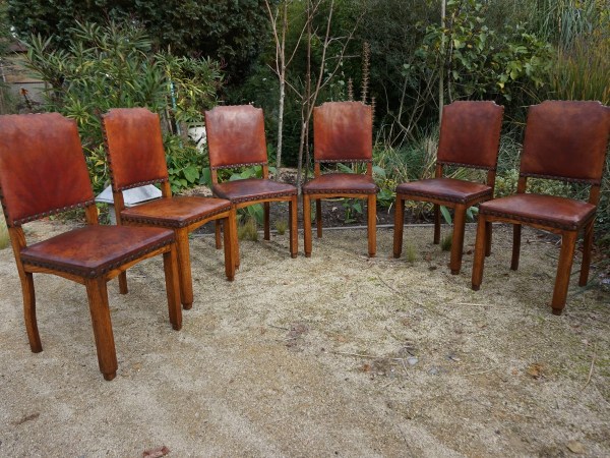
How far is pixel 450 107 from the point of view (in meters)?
3.42

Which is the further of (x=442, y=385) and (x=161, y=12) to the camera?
(x=161, y=12)

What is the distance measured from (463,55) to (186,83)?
107 inches

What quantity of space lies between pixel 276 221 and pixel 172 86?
1.87 m

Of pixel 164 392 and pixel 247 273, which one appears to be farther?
pixel 247 273

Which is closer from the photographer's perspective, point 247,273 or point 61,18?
point 247,273

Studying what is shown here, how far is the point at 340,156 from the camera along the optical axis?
3729mm

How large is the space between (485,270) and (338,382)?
5.17 ft

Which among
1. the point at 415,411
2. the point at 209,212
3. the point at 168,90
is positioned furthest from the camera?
the point at 168,90

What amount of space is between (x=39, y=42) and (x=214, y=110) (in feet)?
6.91

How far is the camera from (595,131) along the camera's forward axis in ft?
8.98

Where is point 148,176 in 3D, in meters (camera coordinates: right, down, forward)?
(-0.90, -0.30, 2.90)

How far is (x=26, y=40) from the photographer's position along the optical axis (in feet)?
16.0

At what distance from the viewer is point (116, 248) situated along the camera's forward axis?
210 cm

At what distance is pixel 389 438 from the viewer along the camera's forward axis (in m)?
1.75

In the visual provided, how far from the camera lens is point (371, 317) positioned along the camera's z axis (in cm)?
262

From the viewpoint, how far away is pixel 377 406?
1.92 m

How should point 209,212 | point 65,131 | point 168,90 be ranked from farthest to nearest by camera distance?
point 168,90, point 209,212, point 65,131

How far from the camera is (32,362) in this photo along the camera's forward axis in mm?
2250

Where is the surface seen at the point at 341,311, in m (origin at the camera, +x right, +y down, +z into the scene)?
(0.19, 0.44, 2.68)

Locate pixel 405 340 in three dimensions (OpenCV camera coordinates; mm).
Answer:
(472, 525, 2387)

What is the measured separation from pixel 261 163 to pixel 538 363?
2171 millimetres

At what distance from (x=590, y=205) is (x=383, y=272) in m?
1.21
